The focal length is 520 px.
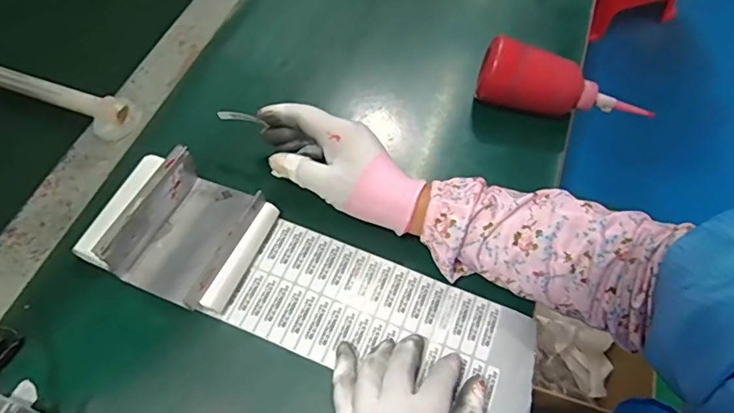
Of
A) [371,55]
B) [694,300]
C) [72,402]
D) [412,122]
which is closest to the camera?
[694,300]

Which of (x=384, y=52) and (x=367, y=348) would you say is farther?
(x=384, y=52)

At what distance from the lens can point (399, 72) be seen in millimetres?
586

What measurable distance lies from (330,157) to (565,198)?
0.632ft

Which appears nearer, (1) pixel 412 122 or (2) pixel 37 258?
(2) pixel 37 258

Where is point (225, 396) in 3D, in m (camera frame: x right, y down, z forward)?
(-0.105, 0.142, 0.391)

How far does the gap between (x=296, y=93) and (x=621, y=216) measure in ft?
1.101

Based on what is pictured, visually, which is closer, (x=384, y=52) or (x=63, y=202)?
(x=63, y=202)

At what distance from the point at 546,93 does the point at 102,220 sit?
418mm

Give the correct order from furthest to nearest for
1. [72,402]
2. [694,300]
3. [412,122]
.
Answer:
[412,122]
[72,402]
[694,300]

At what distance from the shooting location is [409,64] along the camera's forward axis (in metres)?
0.593

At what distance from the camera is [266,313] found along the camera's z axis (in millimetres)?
428

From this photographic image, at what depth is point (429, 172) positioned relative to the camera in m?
0.494

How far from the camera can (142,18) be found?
1.477 meters

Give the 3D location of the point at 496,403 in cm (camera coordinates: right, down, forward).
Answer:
(9.9, 15.0, 40.0)

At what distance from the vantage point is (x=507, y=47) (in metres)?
0.509

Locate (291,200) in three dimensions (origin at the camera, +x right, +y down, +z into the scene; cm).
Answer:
(-6.8, -0.6, 47.4)

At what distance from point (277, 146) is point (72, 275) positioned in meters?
0.206

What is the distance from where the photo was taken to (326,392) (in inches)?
15.63

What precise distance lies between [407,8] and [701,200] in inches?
68.14

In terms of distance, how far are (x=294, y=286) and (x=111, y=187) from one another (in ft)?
0.630

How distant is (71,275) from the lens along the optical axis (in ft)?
1.420

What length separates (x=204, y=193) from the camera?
472 millimetres
